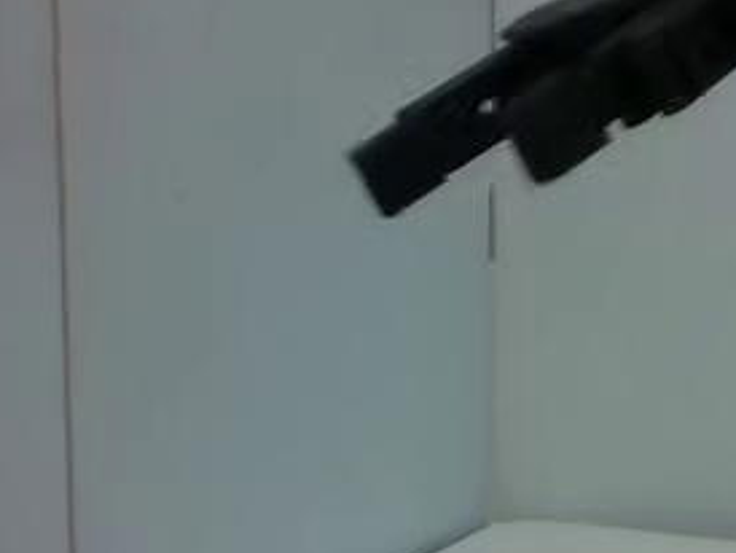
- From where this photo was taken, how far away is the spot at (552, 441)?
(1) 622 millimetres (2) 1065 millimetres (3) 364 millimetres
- 2
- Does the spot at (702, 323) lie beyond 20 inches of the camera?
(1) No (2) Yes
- 2
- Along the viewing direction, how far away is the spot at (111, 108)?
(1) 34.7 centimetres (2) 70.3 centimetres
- 2
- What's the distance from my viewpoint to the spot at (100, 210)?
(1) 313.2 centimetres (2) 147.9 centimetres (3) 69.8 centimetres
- 3
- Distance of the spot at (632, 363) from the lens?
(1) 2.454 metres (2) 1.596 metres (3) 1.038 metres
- 3
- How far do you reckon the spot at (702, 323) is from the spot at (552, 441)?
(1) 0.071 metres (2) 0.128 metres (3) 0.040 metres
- 2
